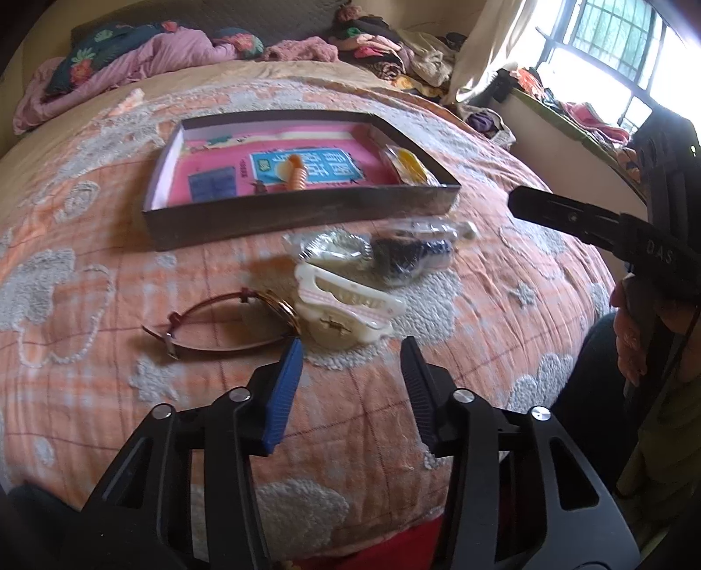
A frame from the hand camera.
State how much farther from the camera the spot at <469, 250> is than the red-strapped wristwatch at pixel <227, 322>. Roughly is fine. Answer: 4 in
depth check: the spot at <343, 311> vs the spot at <508, 135>, which is farther Answer: the spot at <508, 135>
What's the distance to the spot at <150, 380> from the camera position? Roughly is fine. Answer: 5 in
How far into the scene is the spot at <309, 73>, counting from the camera? Roughly is fine. Answer: 32 in
Which is closer: the spot at <273, 379>, the spot at <398, 72>? Answer: the spot at <273, 379>
